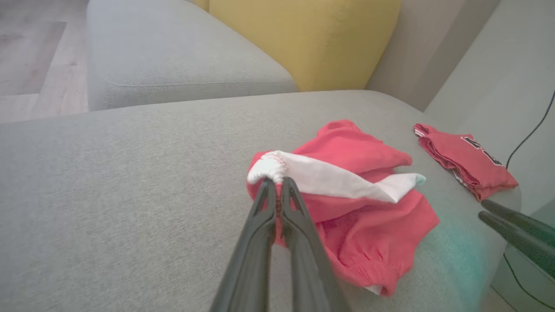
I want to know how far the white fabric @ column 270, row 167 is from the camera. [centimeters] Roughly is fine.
I'd say 10 centimeters.
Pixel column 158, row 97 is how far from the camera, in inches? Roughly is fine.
About 19 inches.
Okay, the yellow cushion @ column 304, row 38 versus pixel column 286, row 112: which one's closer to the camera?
I'd say pixel column 286, row 112.
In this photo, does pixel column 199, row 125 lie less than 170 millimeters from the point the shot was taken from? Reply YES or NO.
NO
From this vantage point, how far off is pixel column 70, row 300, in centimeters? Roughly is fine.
Approximately 14 centimeters.
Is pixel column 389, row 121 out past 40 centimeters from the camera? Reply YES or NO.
YES
